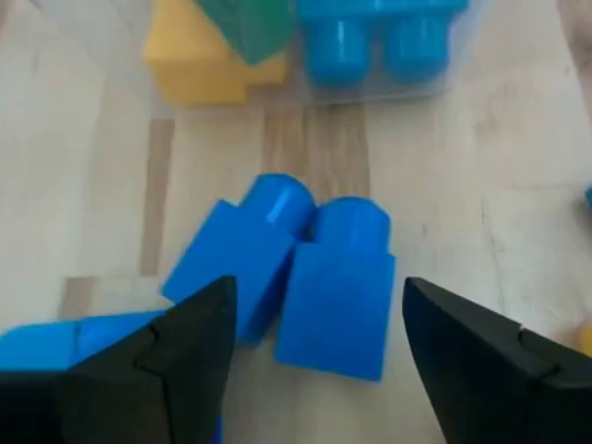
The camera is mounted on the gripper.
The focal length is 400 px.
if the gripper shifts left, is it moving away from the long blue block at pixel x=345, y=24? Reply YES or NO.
YES.
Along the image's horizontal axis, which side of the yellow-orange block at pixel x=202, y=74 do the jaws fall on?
Right.
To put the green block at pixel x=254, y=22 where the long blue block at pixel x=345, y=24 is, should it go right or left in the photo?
Right.
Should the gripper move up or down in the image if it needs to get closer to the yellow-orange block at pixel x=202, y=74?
Up.
